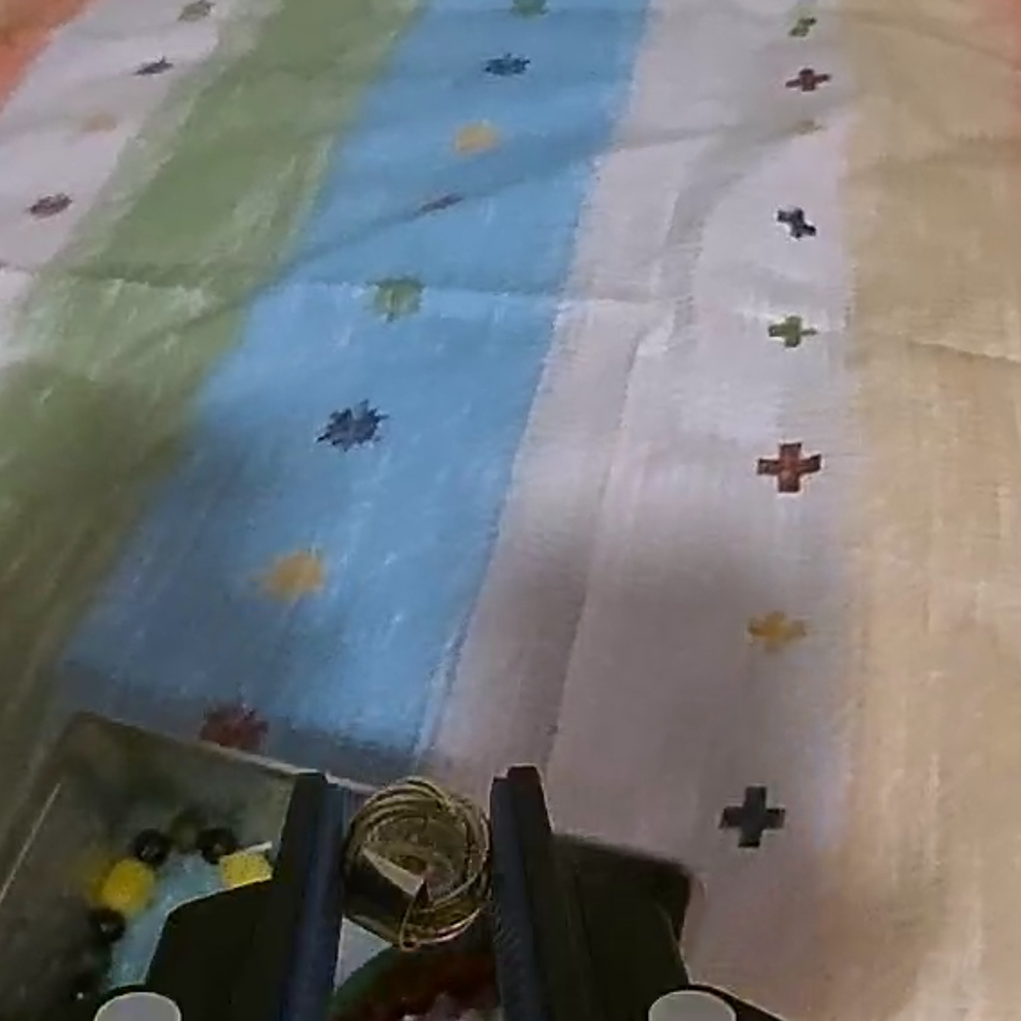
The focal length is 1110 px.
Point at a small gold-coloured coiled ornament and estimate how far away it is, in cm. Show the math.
Pixel: (420, 863)
Opposite edges: (415, 778), (415, 946)
Span in the image = 946 − 778 = 168 px
Actual span ≈ 1.9 cm
Depth = focal length × actual span / span in the image = 1110 × 1.9 / 168 = 12.6 cm
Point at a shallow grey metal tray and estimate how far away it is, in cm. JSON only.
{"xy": [150, 796], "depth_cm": 25.7}
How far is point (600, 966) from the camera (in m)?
0.09
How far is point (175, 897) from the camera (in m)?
0.26
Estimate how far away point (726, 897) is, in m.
0.25
